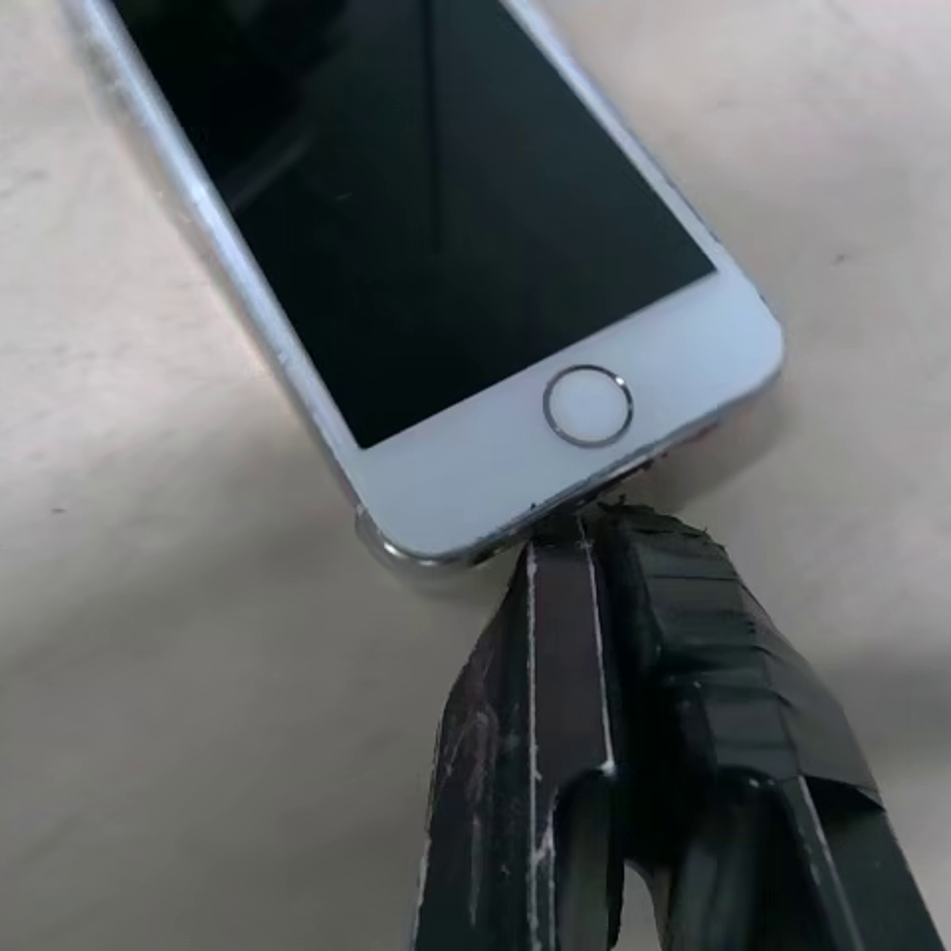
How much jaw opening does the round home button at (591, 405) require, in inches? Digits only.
0.4

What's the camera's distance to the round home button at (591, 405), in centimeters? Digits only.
9.3

